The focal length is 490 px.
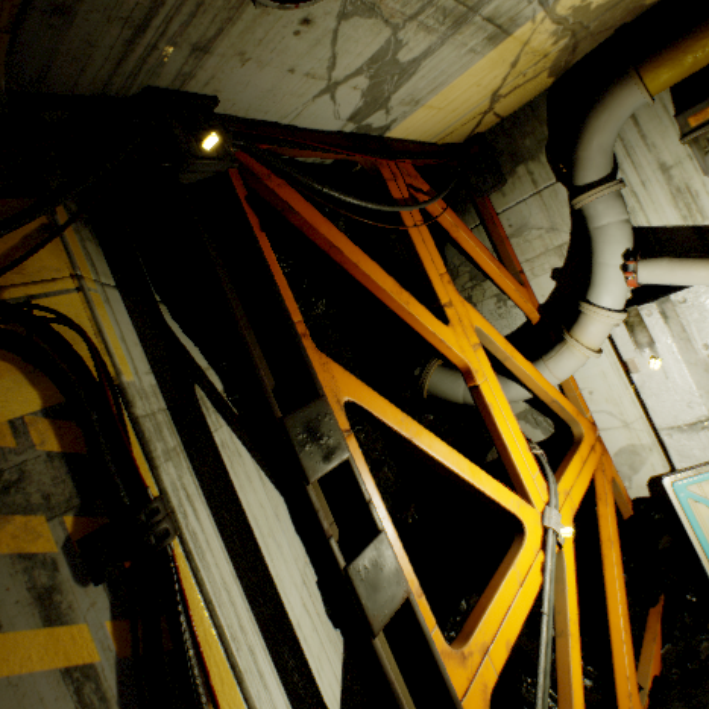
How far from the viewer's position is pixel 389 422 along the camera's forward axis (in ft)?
13.3

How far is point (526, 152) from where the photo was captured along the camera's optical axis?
21.4ft

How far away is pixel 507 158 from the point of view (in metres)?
6.70

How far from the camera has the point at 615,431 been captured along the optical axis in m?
6.96

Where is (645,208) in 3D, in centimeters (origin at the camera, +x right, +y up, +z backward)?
(373, 187, -584)

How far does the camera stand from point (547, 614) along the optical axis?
459cm

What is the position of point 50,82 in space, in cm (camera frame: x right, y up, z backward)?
(-175, 159, -276)

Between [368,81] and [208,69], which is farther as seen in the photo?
[368,81]

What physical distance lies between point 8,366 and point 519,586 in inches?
172

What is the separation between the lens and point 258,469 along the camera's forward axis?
4.80 meters

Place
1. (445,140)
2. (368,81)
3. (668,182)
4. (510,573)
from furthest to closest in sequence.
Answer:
(445,140)
(668,182)
(510,573)
(368,81)

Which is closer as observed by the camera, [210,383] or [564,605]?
[210,383]

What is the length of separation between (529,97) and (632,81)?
144 centimetres

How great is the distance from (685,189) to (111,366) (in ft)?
20.9

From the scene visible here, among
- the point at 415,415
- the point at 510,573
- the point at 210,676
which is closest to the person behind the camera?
the point at 210,676

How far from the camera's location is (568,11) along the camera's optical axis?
427cm

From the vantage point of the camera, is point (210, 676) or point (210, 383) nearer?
point (210, 676)

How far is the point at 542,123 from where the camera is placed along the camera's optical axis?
6268mm

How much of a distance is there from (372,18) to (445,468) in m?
3.70

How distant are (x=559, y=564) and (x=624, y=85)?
17.4 feet

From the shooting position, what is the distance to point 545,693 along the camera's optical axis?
167 inches

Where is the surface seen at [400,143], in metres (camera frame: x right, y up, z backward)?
(0.57, 2.59, -5.66)

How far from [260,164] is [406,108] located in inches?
79.0
